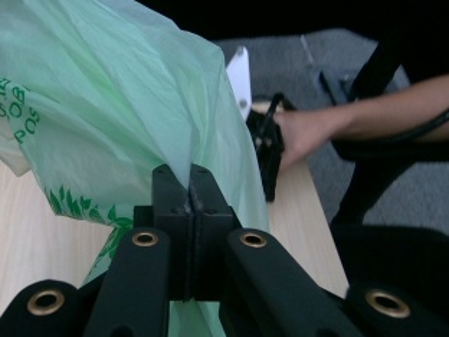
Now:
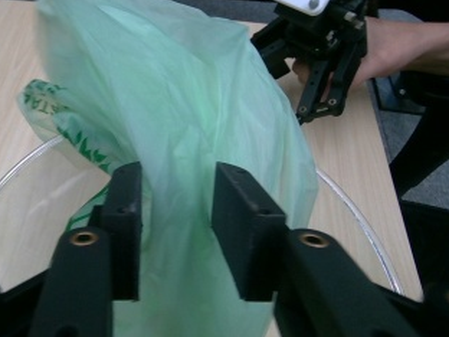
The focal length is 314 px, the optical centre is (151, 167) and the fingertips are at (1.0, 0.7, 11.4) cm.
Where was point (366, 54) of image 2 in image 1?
[284, 149]
